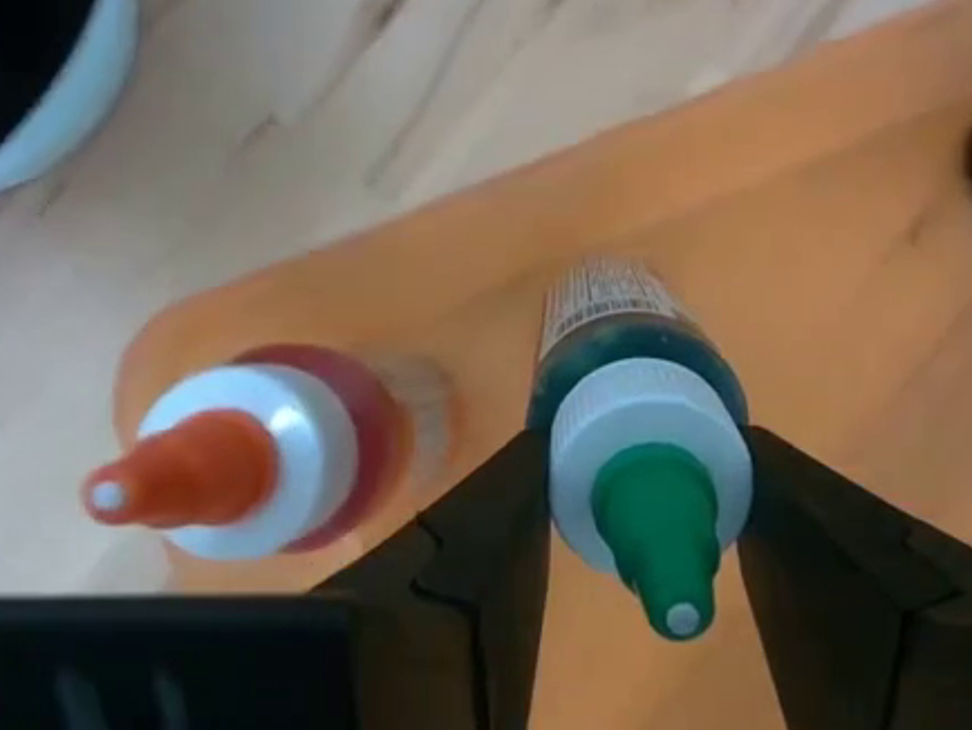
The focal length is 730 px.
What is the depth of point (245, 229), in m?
0.199
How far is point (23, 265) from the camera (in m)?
0.197
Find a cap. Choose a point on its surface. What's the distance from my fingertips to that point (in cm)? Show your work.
Where the fingertips would meet: at (650, 465), depth ≈ 11.0 cm
Cap: at (655, 498), depth ≈ 8.6 cm
Forward = object depth - fingertip depth = 8.6 - 11.0 = -2.4 cm
Right of the fingertips ≈ -0.2 cm
Down from the fingertips ≈ 0.0 cm
Straight-line distance = √(forward² + right² + down²) = √((-2.4)² + (-0.2)² + 0.0²) = 2.4 cm
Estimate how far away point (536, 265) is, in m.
0.199
